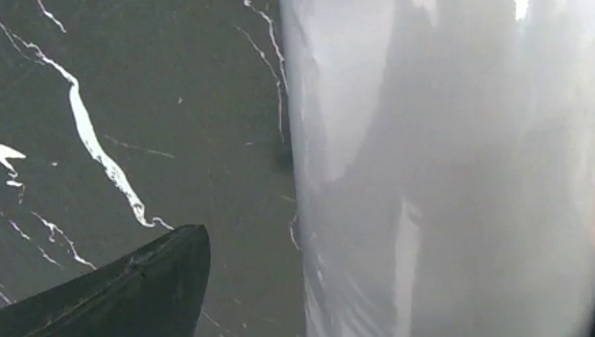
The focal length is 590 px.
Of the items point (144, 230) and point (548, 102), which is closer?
point (548, 102)

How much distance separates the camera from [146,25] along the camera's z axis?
0.544ft

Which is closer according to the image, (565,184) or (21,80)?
(565,184)

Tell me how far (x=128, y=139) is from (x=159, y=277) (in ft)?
0.236

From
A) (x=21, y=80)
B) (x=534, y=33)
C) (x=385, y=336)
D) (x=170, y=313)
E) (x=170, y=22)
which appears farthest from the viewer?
(x=21, y=80)

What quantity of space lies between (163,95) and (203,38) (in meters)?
0.023

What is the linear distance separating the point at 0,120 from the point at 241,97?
86mm

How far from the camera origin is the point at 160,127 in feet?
0.587

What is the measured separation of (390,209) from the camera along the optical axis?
8.3cm

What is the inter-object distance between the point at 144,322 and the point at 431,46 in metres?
0.078

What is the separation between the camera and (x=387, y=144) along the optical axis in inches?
3.12

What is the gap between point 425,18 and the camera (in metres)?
0.071

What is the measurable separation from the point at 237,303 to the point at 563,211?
0.137 meters

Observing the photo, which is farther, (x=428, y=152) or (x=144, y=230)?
(x=144, y=230)

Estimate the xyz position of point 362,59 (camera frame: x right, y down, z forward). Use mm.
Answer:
(9, -14, 76)

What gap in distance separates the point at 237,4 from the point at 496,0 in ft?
0.314

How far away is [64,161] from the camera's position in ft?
0.652

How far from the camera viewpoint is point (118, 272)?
0.114 meters

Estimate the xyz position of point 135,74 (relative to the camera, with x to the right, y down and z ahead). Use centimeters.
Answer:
(-4.5, -2.7, 17.4)

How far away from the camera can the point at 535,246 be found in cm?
8.2

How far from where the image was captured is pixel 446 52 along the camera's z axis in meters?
0.072

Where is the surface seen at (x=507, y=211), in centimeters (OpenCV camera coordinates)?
(2.9, 0.6, 7.9)

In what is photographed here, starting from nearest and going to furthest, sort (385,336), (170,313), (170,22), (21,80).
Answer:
(385,336)
(170,313)
(170,22)
(21,80)
